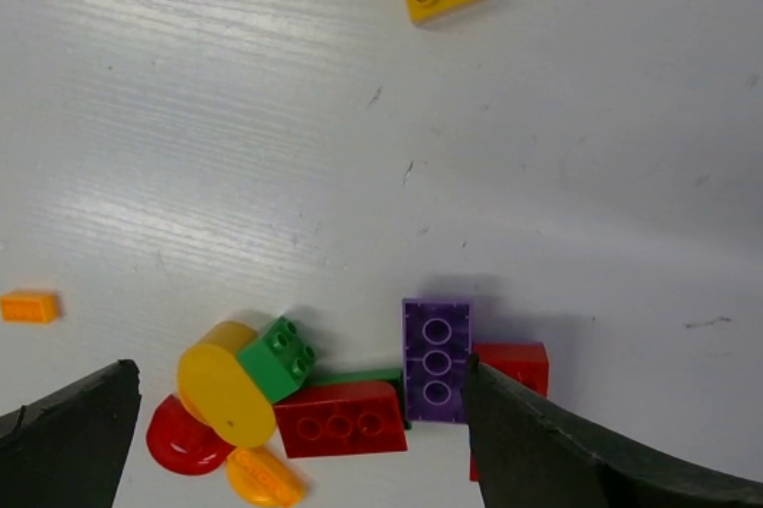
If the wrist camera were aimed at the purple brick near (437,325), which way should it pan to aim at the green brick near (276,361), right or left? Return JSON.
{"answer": "left"}
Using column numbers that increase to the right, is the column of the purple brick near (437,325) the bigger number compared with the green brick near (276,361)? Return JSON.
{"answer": "yes"}
